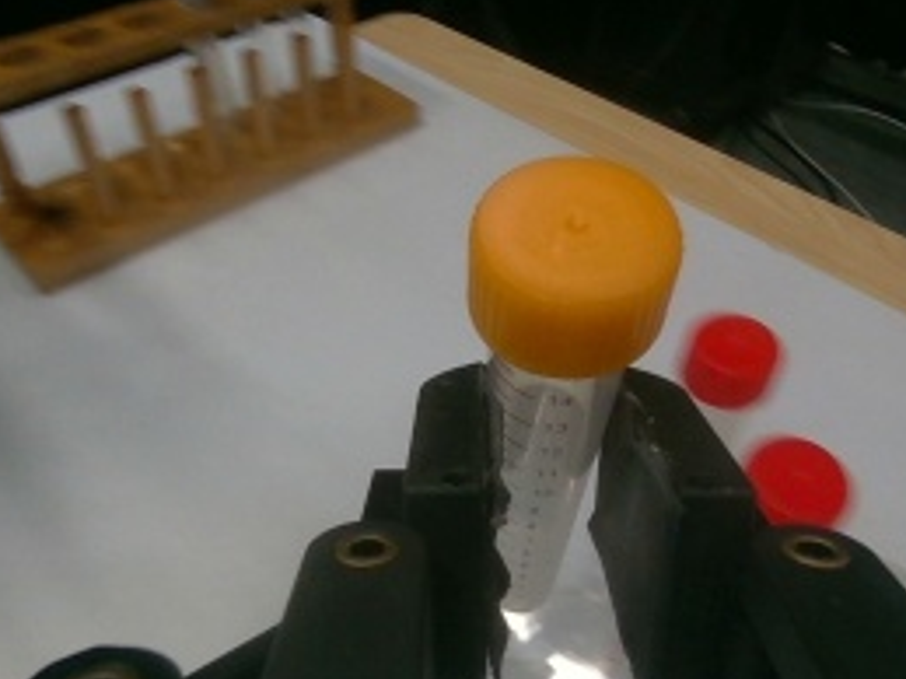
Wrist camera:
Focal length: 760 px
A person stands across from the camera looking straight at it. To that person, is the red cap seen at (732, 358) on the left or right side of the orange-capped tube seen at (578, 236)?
left

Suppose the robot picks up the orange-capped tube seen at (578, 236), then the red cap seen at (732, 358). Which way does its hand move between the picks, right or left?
right

